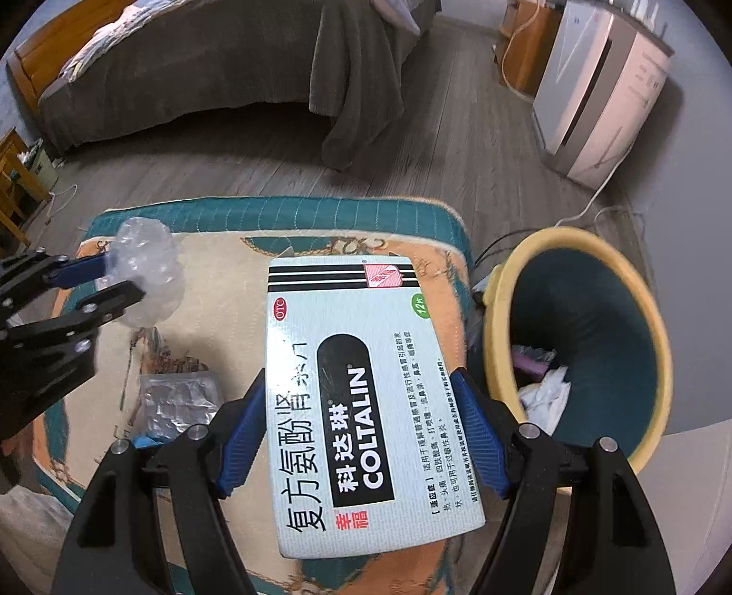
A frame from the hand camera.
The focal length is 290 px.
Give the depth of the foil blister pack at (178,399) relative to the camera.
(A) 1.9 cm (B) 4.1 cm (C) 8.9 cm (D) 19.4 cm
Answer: D
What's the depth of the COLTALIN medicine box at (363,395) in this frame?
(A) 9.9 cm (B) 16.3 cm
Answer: A
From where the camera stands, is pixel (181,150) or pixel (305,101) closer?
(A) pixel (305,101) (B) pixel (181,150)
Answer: A
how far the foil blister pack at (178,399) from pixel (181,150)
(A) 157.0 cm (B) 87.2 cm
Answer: B
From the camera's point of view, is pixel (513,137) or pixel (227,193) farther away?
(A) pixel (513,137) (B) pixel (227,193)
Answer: A
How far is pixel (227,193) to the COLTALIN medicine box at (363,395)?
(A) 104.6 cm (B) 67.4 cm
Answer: B
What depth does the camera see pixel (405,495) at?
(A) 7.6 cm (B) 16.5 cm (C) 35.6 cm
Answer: A
